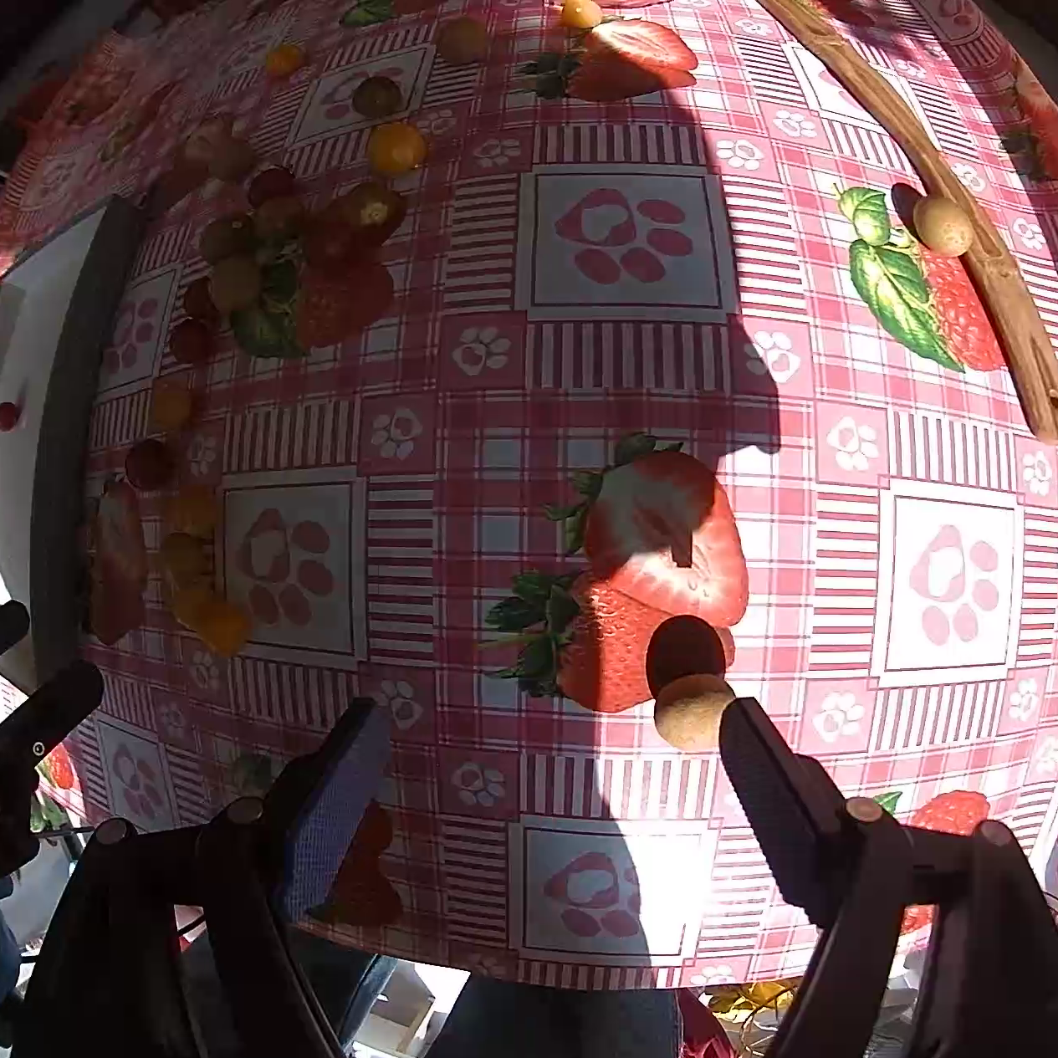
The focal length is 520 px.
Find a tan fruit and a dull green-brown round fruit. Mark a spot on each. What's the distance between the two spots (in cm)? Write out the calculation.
Tan fruit: pixel (688, 707), depth ~ 14.1 cm
Dull green-brown round fruit: pixel (237, 281), depth ~ 15.1 cm
Offset in the image plane ~ 22.4 cm
Depth offset = 15.1 - 14.1 = 1.0 cm
Straight-line distance = sqrt(offset in the image plane**2 + depth offset**2) = sqrt(22.4**2 + 1.0**2) = 22.4 cm
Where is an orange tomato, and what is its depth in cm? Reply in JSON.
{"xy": [396, 149], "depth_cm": 14.3}
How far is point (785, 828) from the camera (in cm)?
7.4
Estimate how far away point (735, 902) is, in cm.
16.0
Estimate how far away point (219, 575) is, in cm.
17.8
